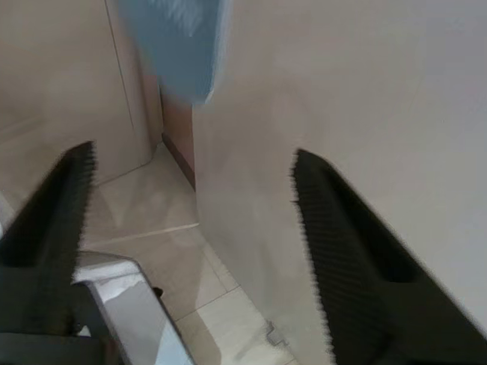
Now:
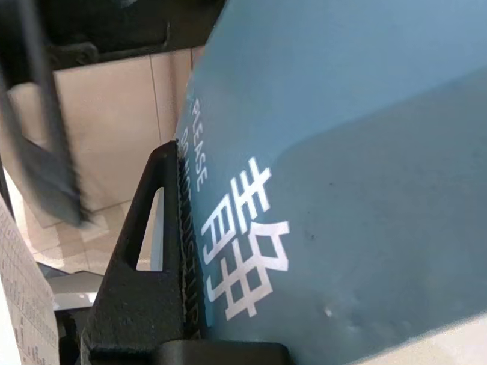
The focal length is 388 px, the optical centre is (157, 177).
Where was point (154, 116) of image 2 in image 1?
[121, 93]
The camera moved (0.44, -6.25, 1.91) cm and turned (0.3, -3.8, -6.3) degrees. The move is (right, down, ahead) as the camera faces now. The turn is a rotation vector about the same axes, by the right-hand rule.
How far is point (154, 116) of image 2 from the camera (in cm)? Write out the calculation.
Match in image 1: (121, 93)
Lens distortion: small
Corrected for the turn = (121, 93) rotated by (-0.3, 3.8, 6.3) degrees = (156, 93)
Shift in y = 93 - 116 = -23 px
Pixels from centre = 93 - 177 = -84 px
Depth = (focal length · move down - pixels from centre · move ahead) / shift = (388 · (-6.25) - (-84) · 1.91) / (-23) = (-2425 - (-160.44)) / (-23) = -2264.56 / (-23) = 98.5 cm
